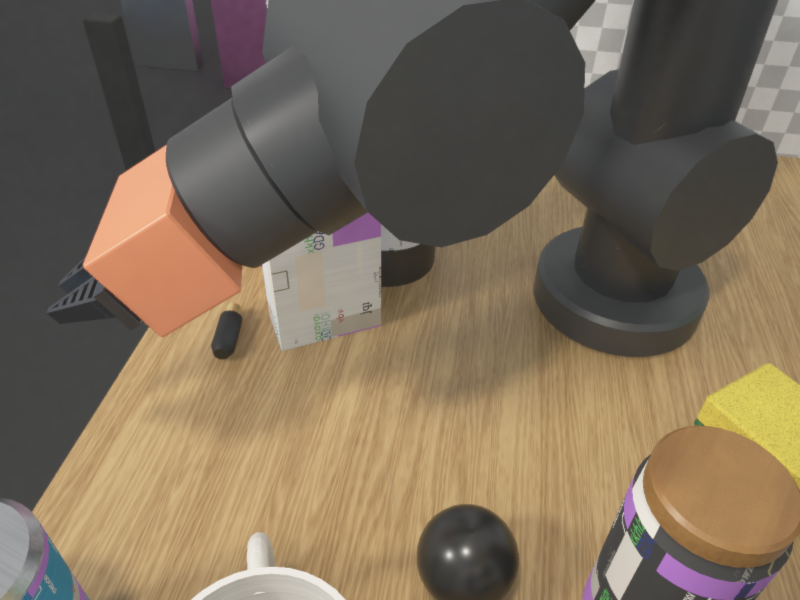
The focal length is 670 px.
> Could you estimate how far pixel (x=164, y=413) is from the camera? A rough figure will do. Reply in plain English.
I'd estimate 0.48 m.
> Pixel (x=164, y=413) to the plug near (x=227, y=332), how far? A rough figure will do. Reply in plain English.
Around 0.08 m.
> How far away from the viewer does the jar near (x=699, y=522) sit? A rough figure will do. Reply in plain English.
0.27 m.
> How far from the ball near (x=467, y=555) is pixel (x=233, y=550)? A rough figure will do. Reply in plain English.
Just about 0.15 m.
